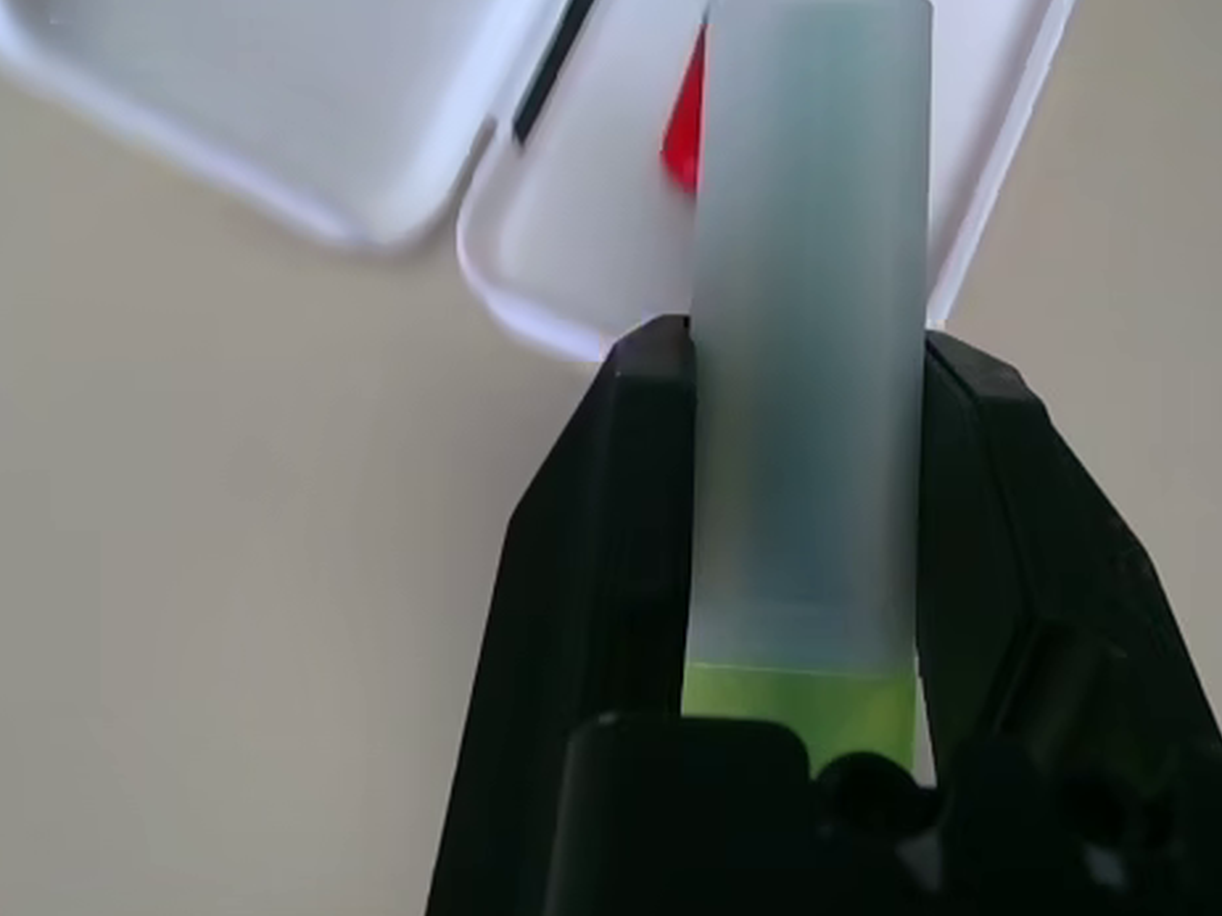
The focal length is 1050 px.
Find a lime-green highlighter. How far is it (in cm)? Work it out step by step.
Position in the image: (816, 146)
Opposite edges: (694, 350), (921, 356)
Span in the image = sqrt((921 - 694)**2 + (356 - 350)**2) = 227 px
True span ~ 2.4 cm
Depth = focal length * true span / span in the image = 1050 * 2.4 / 227 = 11.1 cm
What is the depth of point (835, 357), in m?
0.107
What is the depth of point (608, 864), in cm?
5.6
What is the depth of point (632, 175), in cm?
19.6
